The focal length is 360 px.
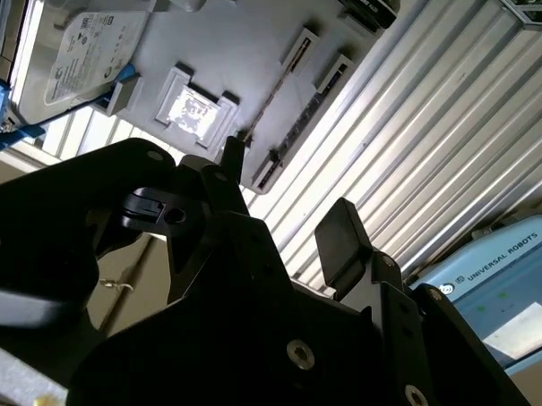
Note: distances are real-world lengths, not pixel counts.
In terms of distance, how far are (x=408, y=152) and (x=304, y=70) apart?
0.133 m

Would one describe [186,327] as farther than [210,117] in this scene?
No

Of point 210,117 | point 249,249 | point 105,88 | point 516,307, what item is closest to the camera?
point 249,249

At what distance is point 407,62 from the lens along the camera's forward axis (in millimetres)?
309

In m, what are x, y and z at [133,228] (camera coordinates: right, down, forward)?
(-0.041, 0.008, 0.106)

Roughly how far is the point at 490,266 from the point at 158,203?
382mm

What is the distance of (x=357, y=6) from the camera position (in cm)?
23.2

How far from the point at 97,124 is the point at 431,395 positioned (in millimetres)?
358

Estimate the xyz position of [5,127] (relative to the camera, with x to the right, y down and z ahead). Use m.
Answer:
(-0.144, -0.041, 0.191)

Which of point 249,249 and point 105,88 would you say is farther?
point 105,88

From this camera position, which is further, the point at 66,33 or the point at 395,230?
the point at 395,230

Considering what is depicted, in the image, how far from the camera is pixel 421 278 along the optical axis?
1.293 feet

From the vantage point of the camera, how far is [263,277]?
3.04 inches

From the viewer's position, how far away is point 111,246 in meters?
0.103

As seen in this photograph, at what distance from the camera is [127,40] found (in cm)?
27.1

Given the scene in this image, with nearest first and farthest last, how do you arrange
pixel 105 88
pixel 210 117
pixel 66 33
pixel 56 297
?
1. pixel 56 297
2. pixel 66 33
3. pixel 105 88
4. pixel 210 117

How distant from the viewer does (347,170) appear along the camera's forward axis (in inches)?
14.27

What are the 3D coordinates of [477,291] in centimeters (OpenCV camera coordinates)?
(23.2, 9.9, 39.4)

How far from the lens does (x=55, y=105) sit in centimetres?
22.1

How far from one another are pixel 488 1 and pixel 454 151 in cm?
13.1

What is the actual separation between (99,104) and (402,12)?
26.2 cm

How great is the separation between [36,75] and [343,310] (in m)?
0.194

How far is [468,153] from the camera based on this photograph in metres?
0.350
